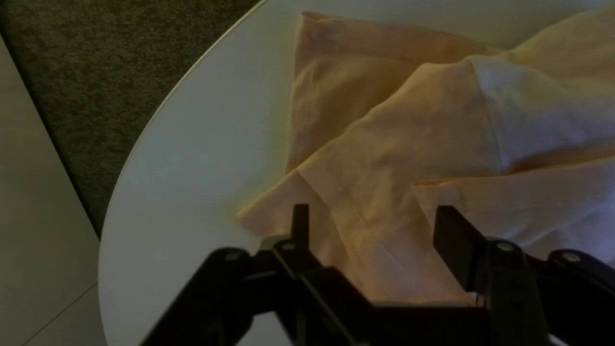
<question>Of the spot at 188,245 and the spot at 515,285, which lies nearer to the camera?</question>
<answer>the spot at 515,285</answer>
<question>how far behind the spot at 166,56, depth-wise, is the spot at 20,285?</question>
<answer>270 millimeters</answer>
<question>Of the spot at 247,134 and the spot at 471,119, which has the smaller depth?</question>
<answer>the spot at 471,119</answer>
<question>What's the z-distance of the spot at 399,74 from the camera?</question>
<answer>216 millimeters</answer>
